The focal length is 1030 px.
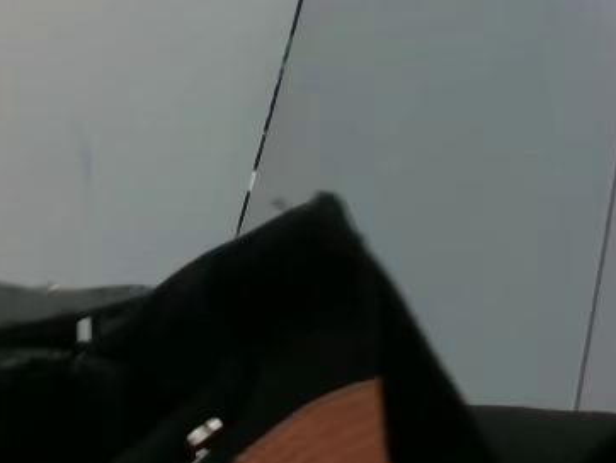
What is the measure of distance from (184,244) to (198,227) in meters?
0.021

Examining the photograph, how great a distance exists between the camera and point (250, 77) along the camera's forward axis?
985 millimetres

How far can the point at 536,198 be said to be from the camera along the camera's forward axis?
746 mm

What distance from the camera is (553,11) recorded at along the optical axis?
0.778m

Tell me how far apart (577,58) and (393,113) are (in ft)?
0.592

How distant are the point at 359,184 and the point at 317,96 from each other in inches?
4.45

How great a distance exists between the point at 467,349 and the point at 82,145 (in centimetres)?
36.8

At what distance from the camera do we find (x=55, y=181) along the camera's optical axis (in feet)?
2.857

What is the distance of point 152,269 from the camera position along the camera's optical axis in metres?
0.930

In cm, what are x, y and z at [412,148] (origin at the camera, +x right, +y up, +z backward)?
(8.7, 6.9, -85.2)

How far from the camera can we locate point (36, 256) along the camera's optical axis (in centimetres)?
86.4

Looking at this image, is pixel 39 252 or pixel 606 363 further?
pixel 39 252

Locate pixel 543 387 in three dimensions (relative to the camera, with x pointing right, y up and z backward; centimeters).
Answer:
(16.2, -10.7, -70.2)

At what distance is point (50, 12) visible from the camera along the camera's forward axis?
0.862 metres

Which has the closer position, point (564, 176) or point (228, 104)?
point (564, 176)

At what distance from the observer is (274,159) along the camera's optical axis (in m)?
0.977

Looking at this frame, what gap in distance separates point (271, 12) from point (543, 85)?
32.8cm

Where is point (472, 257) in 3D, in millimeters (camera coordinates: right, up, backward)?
(125, -20, -777)

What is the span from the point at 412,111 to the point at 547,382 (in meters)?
0.271

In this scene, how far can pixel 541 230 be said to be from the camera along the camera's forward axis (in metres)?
0.736

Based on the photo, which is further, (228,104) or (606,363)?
(228,104)
